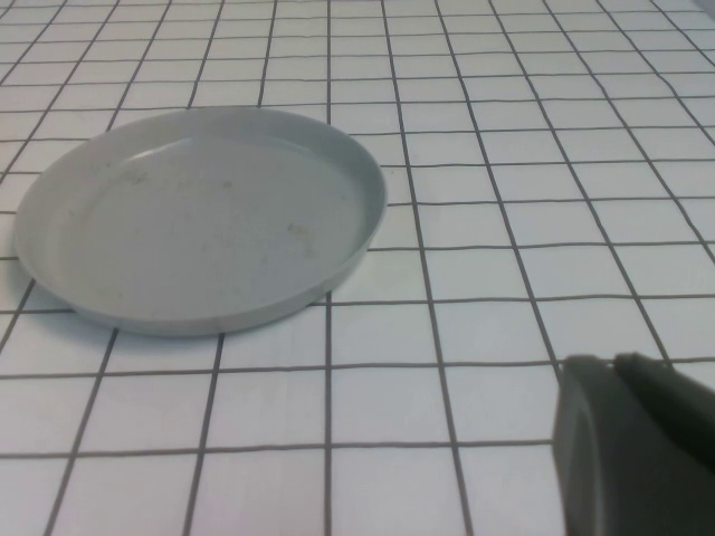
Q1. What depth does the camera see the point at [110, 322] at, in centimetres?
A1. 31 cm.

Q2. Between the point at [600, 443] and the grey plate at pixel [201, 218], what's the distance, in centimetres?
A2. 32 cm.

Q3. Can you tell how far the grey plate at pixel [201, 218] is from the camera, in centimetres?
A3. 38 cm.

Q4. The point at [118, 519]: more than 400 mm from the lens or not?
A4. No.

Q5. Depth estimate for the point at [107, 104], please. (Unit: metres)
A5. 0.49 m.

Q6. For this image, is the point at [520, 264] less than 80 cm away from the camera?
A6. Yes.

